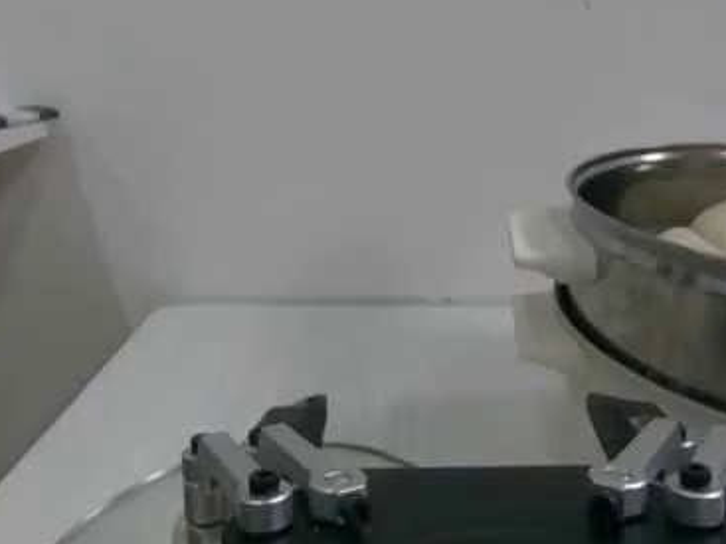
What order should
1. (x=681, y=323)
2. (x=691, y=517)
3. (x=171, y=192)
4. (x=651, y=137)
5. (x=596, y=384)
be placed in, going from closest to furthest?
(x=691, y=517), (x=681, y=323), (x=596, y=384), (x=651, y=137), (x=171, y=192)

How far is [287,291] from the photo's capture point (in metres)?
0.755

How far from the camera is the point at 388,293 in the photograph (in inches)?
29.24

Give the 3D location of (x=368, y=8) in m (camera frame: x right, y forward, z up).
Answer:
(0.007, 0.628, 0.256)

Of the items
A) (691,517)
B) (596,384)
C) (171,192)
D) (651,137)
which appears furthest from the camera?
(171,192)

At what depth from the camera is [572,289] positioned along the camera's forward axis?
0.383 meters

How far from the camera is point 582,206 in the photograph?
0.346m

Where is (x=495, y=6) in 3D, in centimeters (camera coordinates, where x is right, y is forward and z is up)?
(12.9, 61.3, 25.7)

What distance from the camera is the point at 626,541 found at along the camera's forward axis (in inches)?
5.52

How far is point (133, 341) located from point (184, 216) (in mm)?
144

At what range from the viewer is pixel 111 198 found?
2.409 ft

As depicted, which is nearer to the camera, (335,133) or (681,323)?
(681,323)

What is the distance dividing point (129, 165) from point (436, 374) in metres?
0.396

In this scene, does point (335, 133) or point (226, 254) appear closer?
point (335, 133)

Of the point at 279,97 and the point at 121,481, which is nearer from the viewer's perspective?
the point at 121,481

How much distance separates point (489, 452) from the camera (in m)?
0.497

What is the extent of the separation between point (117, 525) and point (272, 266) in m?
0.347

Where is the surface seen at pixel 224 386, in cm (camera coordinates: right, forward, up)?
(-12.3, 60.3, -10.3)

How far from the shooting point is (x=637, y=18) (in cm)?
60.1

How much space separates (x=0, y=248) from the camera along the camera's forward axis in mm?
769

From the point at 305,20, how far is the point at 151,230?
28.6cm

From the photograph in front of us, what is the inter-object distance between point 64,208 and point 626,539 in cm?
72.7

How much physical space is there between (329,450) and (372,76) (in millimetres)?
366
